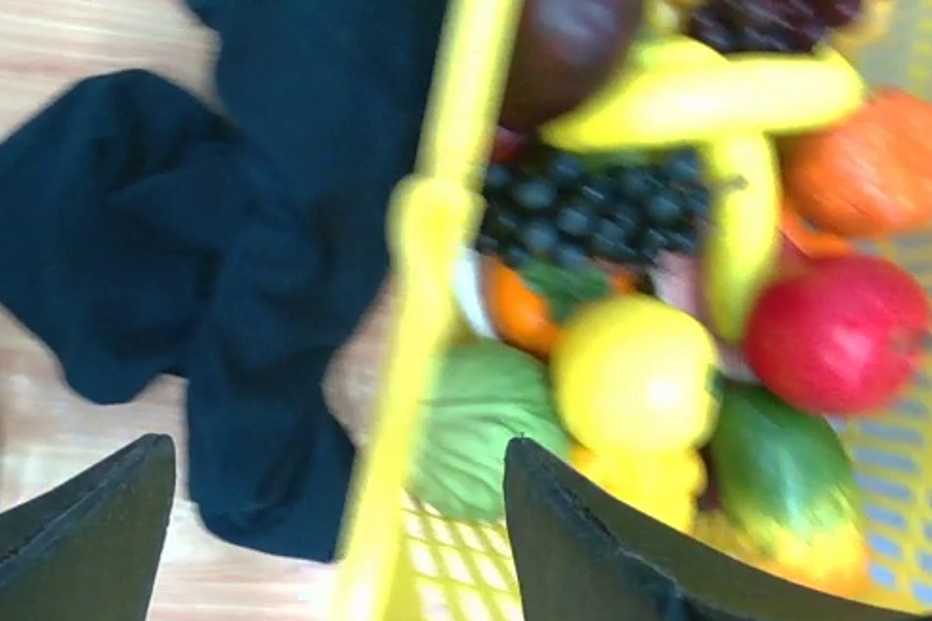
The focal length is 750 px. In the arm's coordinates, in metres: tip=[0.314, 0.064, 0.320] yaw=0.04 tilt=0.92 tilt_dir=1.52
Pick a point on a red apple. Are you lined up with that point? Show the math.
Red apple: at (839, 329)
Going straight down, the gripper lands at: (301, 415)
Error right in the image ≈ 0.240 m
Error up in the image ≈ 0.040 m
Image right, in the arm's axes = (cos(yaw), sin(yaw)) = (cos(0.04), sin(0.04)) = (0.999, 0.040)
Image up, in the arm's axes = (-sin(yaw), cos(yaw)) = (-0.040, 0.999)
Move = error right × image right + error up × image up = 0.240 × (0.999, 0.040) + 0.040 × (-0.040, 0.999) = (0.238, 0.050) m
New position = tip + move = (0.314, 0.064) + (0.238, 0.050) = (0.552, 0.114) m
Distance to move = √(0.238² + 0.050²) = 0.243 m
Lined up (within 0.02 m)? 0.243 ≥ 0.02, so no
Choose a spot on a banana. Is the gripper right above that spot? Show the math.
Banana: at (669, 104)
Going straight down, the gripper lands at: (301, 415)
Error right in the image ≈ 0.173 m
Error up in the image ≈ 0.150 m
Image right, in the arm's axes = (cos(yaw), sin(yaw)) = (cos(0.04), sin(0.04)) = (0.999, 0.040)
Image up, in the arm's axes = (-sin(yaw), cos(yaw)) = (-0.040, 0.999)
Move = error right × image right + error up × image up = 0.173 × (0.999, 0.040) + 0.150 × (-0.040, 0.999) = (0.167, 0.157) m
New position = tip + move = (0.314, 0.064) + (0.167, 0.157) = (0.481, 0.221) m
Distance to move = √(0.167² + 0.157²) = 0.229 m
Lined up (within 0.02 m)? 0.229 ≥ 0.02, so no
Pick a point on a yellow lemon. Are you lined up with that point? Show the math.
Yellow lemon: at (635, 362)
Going straight down, the gripper lands at: (301, 415)
Error right in the image ≈ 0.152 m
Error up in the image ≈ 0.026 m
Image right, in the arm's axes = (cos(yaw), sin(yaw)) = (cos(0.04), sin(0.04)) = (0.999, 0.040)
Image up, in the arm's axes = (-sin(yaw), cos(yaw)) = (-0.040, 0.999)
Move = error right × image right + error up × image up = 0.152 × (0.999, 0.040) + 0.026 × (-0.040, 0.999) = (0.151, 0.032) m
New position = tip + move = (0.314, 0.064) + (0.151, 0.032) = (0.465, 0.096) m
Distance to move = √(0.151² + 0.032²) = 0.154 m
Lined up (within 0.02 m)? 0.154 ≥ 0.02, so no
